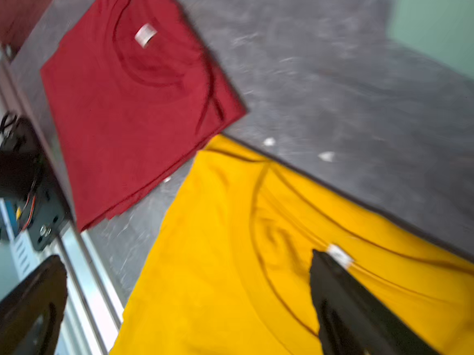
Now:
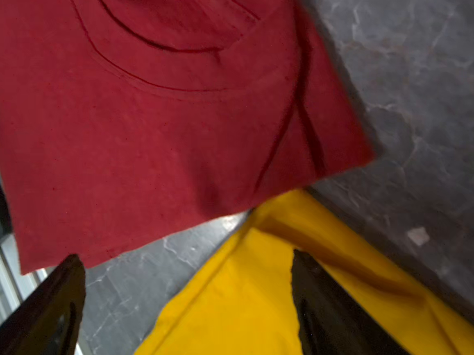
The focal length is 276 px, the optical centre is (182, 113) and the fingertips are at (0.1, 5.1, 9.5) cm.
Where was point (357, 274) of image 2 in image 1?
[243, 159]
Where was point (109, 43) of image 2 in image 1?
[132, 90]
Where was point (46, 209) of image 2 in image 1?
[95, 184]
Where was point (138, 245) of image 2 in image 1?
[147, 187]
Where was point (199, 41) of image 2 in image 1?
[171, 80]
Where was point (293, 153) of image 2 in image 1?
[211, 117]
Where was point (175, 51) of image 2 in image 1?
[161, 86]
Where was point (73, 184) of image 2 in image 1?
[112, 164]
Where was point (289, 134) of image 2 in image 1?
[209, 110]
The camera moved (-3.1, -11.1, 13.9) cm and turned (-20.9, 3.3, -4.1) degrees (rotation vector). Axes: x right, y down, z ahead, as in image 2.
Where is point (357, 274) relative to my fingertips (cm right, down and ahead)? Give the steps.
Match in image 1: (243, 159)
Lens distortion: small
Without the rotation = (243, 159) rotated by (20.9, -3.3, 4.1) degrees = (227, 61)
Shift in y = 61 - 274 = -213 px
Pixels from centre = 61 - 113 = -52 px
Depth = (focal length × move down - pixels from centre × move ahead) / shift = (276 × (-11.1) - (-52) × 13.9) / (-213) = (-3063.6 - (-722.8)) / (-213) = -2340.8 / (-213) = 11.0 cm
Right of the camera ≈ 7.0 cm
Down from the camera ≈ 6.0 cm
From the fingertips = (right, down, depth) - fingertips = (7.0, 6.0, 11.0) - (0.1, 5.1, 9.5) = (6.9, 0.9, 1.5) cm
Between the fingers? no
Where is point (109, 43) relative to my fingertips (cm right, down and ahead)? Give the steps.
Match in image 1: (132, 90)
Lens distortion: small
Without the rotation = (132, 90) rotated by (20.9, -3.3, 4.1) degrees = (115, -25)
Shift in y = -25 - 43 = -68 px
Pixels from centre = -25 - 113 = -138 px
Depth = (focal length × move down - pixels from centre × move ahead) / shift = (276 × (-11.1) - (-138) × 13.9) / (-68) = (-3063.6 - (-1918.2)) / (-68) = -1145.4 / (-68) = 16.8 cm
Right of the camera ≈ -4.5 cm
Down from the camera ≈ -4.0 cm
From the fingertips = (right, down, depth) - fingertips = (-4.5, -4.0, 16.8) - (0.1, 5.1, 9.5) = (-4.6, -9.1, 7.3) cm
Between the fingers? no
